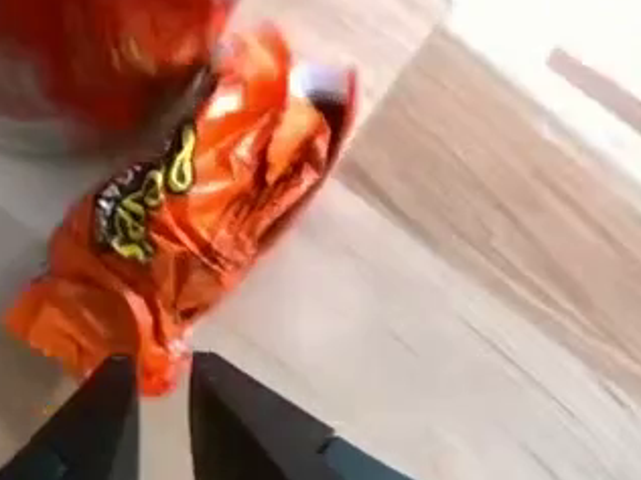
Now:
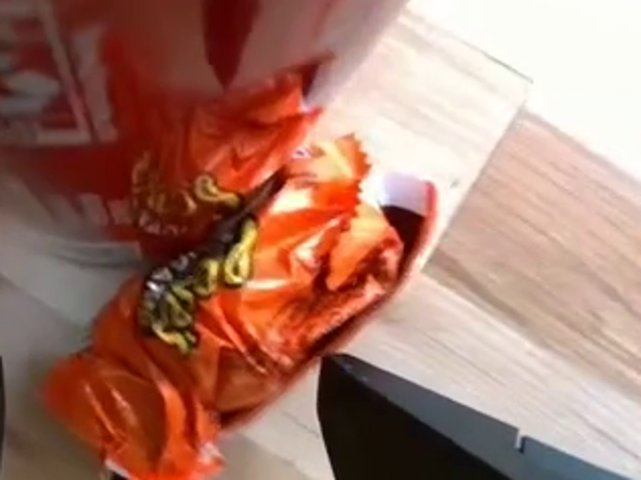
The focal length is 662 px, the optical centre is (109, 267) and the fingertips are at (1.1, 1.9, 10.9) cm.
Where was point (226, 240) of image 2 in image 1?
[167, 148]
